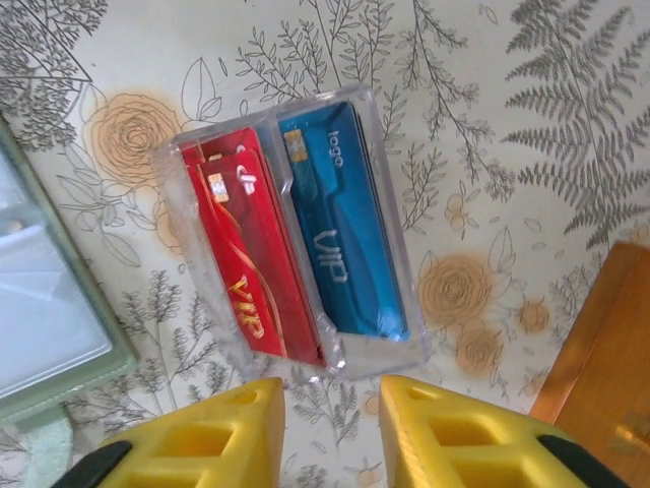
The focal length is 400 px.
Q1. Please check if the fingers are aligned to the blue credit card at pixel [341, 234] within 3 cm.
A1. Yep.

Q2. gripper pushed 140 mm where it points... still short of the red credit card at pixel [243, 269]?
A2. Nope.

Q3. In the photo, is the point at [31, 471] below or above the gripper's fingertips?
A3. In the photo, the point at [31, 471] is below the gripper's fingertips.

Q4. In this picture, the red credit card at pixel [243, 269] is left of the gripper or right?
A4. Left!

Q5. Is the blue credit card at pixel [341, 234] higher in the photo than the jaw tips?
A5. Yep.

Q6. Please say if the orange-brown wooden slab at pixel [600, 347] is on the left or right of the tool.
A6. Pretty sure it's right.

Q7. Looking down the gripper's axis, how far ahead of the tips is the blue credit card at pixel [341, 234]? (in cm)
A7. 6.6 cm ahead.

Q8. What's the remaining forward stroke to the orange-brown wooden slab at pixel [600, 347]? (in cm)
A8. Roughly 10.8 cm ahead of the tips.

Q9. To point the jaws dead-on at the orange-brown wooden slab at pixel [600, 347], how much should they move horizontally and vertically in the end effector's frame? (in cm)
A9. It's 15.6 cm to the right and 7.7 cm down in the gripper's frame.

